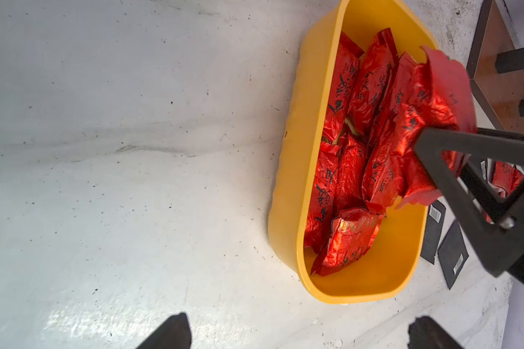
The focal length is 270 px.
> side-to-side offset of the red tea bag located at (324, 184) from fingertips
In m, please.
Right 0.020 m
> what's the forward distance to the red sachet located at (354, 224) from the fingertips along the gripper's pointing direction
In m, please.
0.139 m
> left/right distance from the fingertips to the red sachet located at (354, 224)
In m, please.
Right 0.046 m
> Compute the distance along the gripper's forward axis from the finger tips to the red tea bag located at (324, 184). In m, please.
0.164 m
